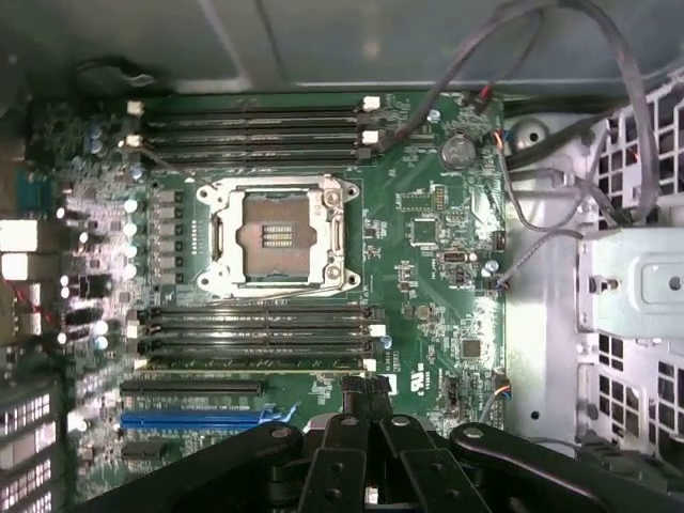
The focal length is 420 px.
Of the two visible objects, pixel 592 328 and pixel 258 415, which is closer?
pixel 592 328

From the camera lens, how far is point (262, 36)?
0.681ft

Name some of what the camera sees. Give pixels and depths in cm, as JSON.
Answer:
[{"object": "metal drive cage", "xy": [631, 288], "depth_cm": 18.4}, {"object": "green motherboard", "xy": [429, 279], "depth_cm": 26.6}, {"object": "CPU socket", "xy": [277, 235], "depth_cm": 26.6}]

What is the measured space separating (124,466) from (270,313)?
0.14 metres

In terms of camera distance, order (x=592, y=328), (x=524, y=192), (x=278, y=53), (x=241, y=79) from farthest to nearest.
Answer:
(x=524, y=192) > (x=241, y=79) > (x=278, y=53) > (x=592, y=328)

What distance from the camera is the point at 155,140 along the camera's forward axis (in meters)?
0.27

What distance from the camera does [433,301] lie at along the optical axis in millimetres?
266

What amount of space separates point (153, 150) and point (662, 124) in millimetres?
294

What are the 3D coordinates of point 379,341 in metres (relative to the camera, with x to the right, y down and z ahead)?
(0.024, 0.048, 0.255)

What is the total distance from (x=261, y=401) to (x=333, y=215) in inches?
5.04

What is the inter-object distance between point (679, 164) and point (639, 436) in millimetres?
150

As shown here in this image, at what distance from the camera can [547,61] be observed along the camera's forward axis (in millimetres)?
235

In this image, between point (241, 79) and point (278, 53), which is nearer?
point (278, 53)

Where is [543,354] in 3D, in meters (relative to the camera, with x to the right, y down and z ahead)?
(0.136, 0.062, 0.280)

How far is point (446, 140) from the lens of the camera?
10.44 inches

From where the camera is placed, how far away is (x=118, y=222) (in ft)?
0.89

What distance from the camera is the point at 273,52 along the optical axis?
0.735 ft

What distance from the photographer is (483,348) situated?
26.5 cm
